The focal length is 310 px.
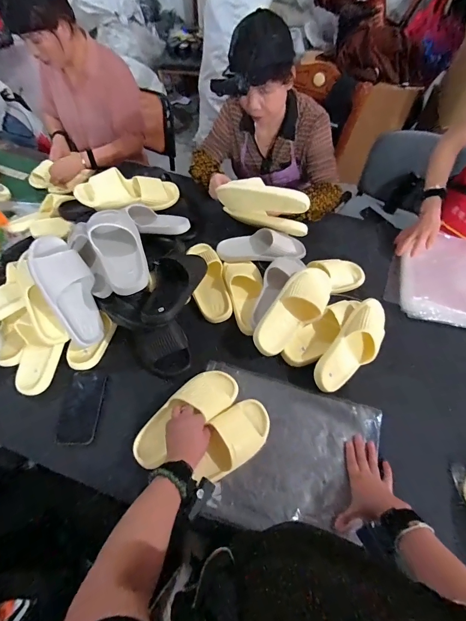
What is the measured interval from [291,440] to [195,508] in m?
0.264

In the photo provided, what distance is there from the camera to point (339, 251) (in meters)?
0.954

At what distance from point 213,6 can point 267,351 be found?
2.165 m

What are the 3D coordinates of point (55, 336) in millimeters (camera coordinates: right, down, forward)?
(-409, 60, 724)

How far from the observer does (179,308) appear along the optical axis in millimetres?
727

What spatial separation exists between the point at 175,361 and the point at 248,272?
31.1 centimetres

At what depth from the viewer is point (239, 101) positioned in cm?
100.0

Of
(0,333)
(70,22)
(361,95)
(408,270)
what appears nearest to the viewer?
(0,333)

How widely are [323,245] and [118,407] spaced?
2.399ft

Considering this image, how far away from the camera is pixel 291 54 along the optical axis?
2.825 ft

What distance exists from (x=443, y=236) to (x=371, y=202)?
2.194 ft

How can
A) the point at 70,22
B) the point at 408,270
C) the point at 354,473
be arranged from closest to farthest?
1. the point at 354,473
2. the point at 408,270
3. the point at 70,22

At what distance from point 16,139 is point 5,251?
102.0 centimetres

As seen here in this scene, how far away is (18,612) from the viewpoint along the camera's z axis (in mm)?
713

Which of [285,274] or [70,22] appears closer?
[285,274]

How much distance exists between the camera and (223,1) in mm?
1748

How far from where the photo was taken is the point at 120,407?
0.706 metres

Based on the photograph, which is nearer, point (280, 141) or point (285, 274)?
point (285, 274)

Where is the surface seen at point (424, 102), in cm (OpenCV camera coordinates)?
(131.2, -142.8, 214.8)

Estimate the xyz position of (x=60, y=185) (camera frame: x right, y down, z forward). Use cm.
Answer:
(-68.5, -49.5, 124.2)

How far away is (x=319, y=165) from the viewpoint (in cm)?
101.9

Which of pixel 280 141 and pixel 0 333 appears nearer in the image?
pixel 0 333

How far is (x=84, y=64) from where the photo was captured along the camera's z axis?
1.117m
